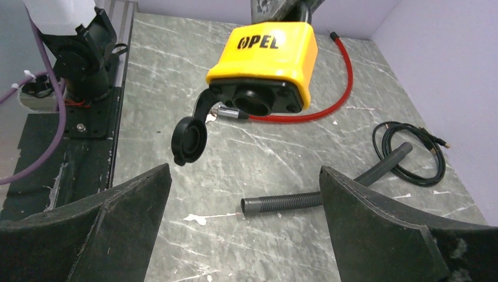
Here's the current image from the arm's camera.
the yellow plastic-cased padlock horizontal offset from tool tip:
Right 13mm.
jaw tips to the yellow plastic-cased padlock forward along the tool axis:
20mm.
